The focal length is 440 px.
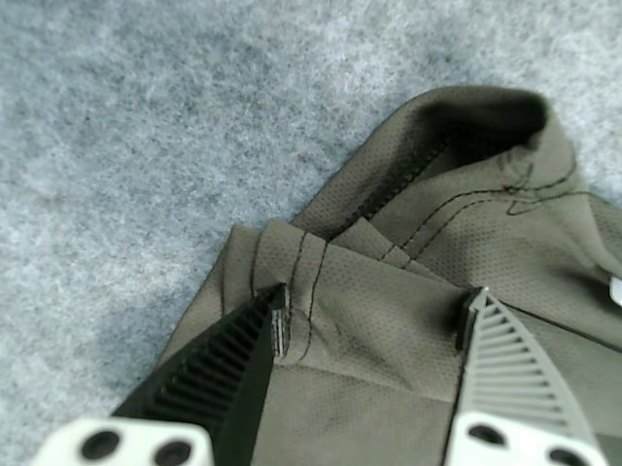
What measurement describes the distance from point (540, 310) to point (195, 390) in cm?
10.2

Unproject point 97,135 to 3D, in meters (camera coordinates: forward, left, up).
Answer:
(0.115, 0.053, 0.024)

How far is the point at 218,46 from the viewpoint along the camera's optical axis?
0.363ft

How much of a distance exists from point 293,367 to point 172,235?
54mm

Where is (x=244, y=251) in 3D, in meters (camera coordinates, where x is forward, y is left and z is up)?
(0.125, 0.017, -0.006)

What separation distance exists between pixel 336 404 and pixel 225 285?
0.052 m

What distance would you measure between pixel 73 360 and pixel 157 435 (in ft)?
0.249

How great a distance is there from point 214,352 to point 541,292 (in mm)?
95

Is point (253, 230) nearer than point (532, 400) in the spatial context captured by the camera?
No

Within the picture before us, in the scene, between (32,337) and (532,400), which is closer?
(532,400)

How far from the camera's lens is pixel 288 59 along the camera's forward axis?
11.3 centimetres

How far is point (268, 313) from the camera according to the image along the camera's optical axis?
11.5 cm

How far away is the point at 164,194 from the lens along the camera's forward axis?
0.121 meters

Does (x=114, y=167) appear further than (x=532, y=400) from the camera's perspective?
Yes

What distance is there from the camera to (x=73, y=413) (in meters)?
0.137

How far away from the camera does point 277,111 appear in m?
0.117

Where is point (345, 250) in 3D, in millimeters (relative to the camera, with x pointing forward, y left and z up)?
(125, -12, -6)

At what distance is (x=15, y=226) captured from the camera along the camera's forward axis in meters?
0.121

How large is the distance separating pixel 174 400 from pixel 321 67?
8.5 centimetres

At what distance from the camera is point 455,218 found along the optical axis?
12.4cm

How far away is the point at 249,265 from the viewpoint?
0.413 ft
